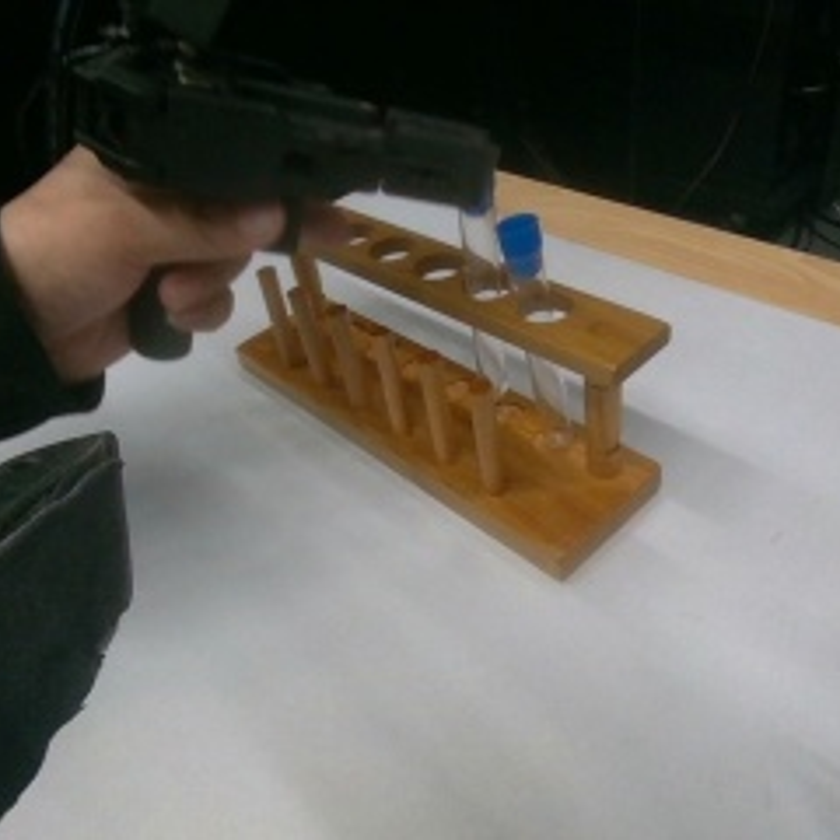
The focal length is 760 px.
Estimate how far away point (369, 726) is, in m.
0.267
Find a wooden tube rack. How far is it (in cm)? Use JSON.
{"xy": [547, 495], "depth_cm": 31.8}
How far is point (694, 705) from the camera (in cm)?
25.5
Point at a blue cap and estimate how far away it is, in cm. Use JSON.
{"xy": [519, 236], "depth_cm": 27.6}
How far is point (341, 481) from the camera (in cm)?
36.5
